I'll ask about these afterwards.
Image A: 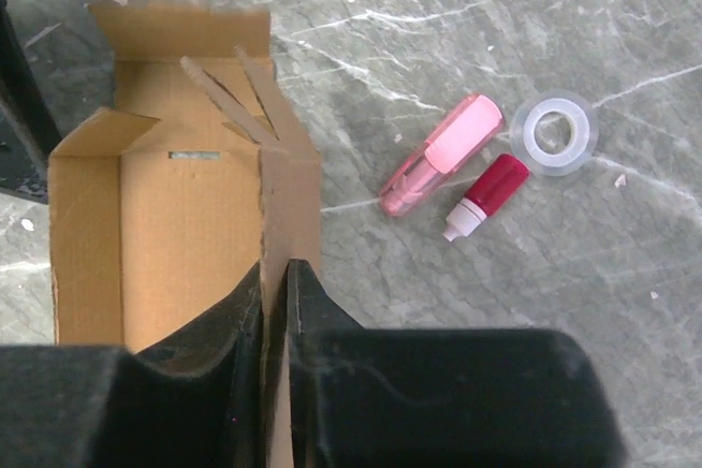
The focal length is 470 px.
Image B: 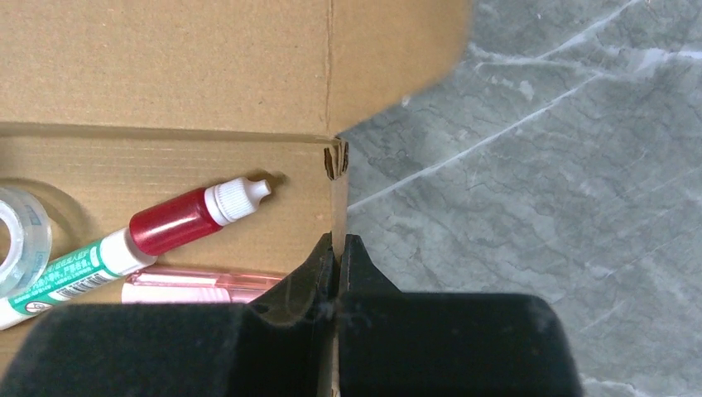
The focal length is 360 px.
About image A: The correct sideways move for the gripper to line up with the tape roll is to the right.
